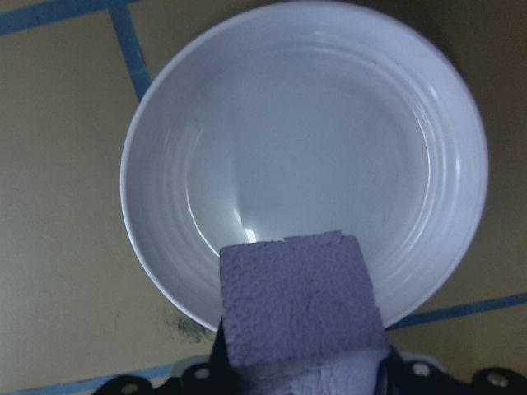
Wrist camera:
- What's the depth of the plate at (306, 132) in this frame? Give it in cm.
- 21.5 centimetres
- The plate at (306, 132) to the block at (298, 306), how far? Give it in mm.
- 115 millimetres
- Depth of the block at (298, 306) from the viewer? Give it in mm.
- 126 millimetres
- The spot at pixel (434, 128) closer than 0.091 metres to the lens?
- no
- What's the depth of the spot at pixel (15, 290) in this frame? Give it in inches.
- 9.8 inches
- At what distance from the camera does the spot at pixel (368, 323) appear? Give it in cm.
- 12.1 centimetres
